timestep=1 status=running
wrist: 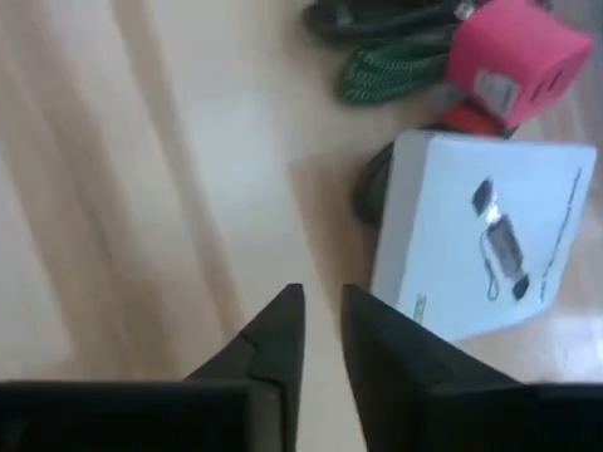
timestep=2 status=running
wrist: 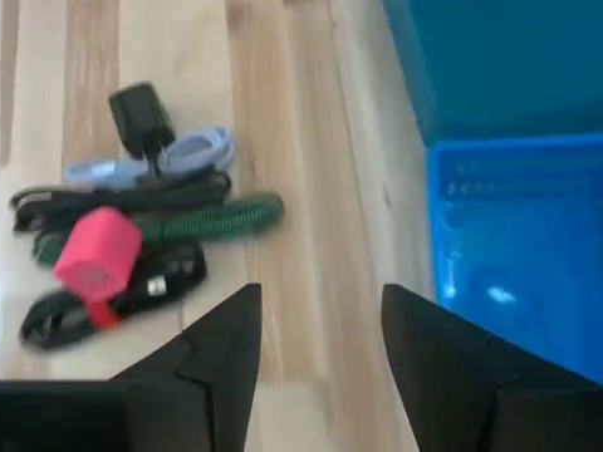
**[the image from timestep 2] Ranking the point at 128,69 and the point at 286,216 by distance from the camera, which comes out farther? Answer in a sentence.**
Ranking the point at 128,69 and the point at 286,216 by depth, the farther comes out as the point at 128,69.

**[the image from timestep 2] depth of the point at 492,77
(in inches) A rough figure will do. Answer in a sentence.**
Along the camera's viewing axis, the point at 492,77 is 11 in out.

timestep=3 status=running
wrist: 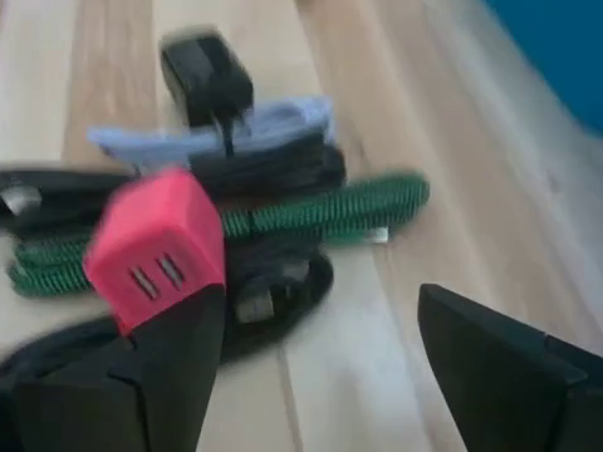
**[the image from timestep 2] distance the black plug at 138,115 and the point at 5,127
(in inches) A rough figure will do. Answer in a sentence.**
Between the black plug at 138,115 and the point at 5,127, the distance is 5 in.

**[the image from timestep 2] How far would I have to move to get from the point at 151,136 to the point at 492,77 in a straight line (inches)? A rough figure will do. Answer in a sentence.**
A straight line from the point at 151,136 to the point at 492,77 would be 9 in long.

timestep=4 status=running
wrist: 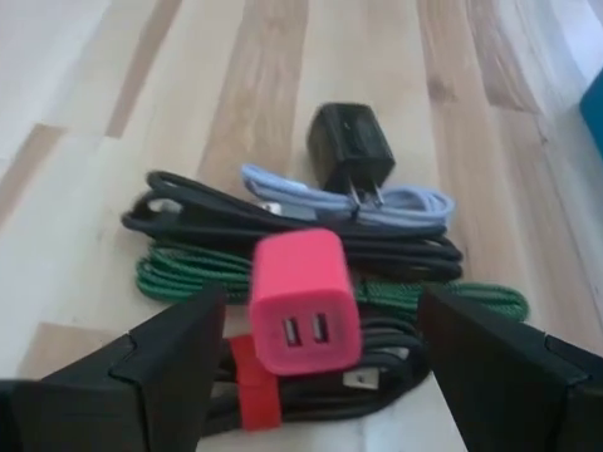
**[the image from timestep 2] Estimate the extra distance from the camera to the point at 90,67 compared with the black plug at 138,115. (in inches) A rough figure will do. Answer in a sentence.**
Depth-wise, the point at 90,67 exceeds the black plug at 138,115 by 2 in.

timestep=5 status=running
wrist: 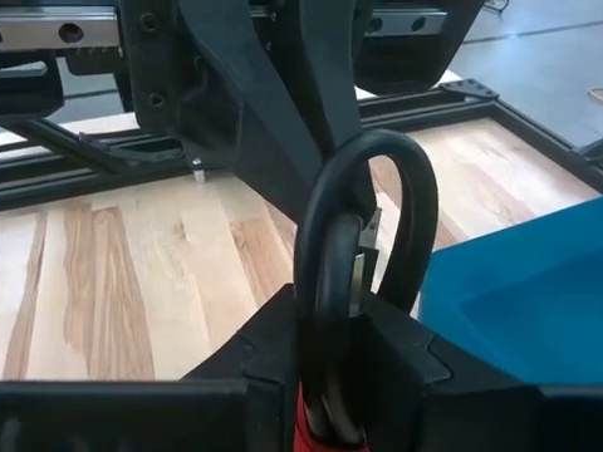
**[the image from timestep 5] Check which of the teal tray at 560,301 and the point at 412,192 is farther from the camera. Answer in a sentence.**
Of the teal tray at 560,301 and the point at 412,192, the one farther from the camera is the teal tray at 560,301.

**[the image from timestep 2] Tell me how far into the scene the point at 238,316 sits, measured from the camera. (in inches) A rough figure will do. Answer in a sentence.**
The point at 238,316 appears at a camera distance of 3 in.

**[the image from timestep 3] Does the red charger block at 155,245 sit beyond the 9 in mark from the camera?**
No

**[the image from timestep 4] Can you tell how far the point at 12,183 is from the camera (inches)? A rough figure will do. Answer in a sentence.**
Relative to the camera, the point at 12,183 sits at a depth of 7 in.

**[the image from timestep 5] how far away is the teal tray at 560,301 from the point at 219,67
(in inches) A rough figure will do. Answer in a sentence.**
Measured point to point, the point at 219,67 and the teal tray at 560,301 are 14 in apart.

